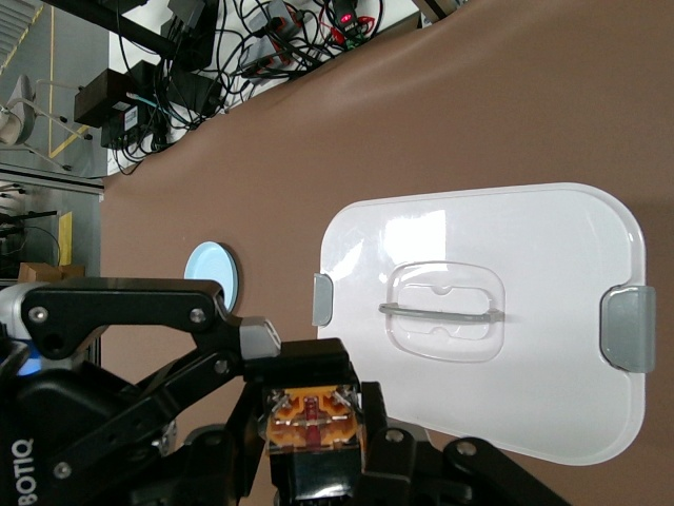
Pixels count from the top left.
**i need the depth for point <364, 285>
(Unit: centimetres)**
46.5 centimeters

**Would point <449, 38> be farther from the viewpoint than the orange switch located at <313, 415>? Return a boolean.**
True

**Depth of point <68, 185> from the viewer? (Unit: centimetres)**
121.9 centimeters

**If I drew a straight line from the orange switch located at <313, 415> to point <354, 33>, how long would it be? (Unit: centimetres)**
69.6 centimeters

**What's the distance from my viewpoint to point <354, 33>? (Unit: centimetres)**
68.2 centimeters

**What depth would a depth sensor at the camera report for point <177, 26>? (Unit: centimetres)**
98.7 centimeters

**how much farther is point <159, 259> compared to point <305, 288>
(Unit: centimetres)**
32.0 centimeters

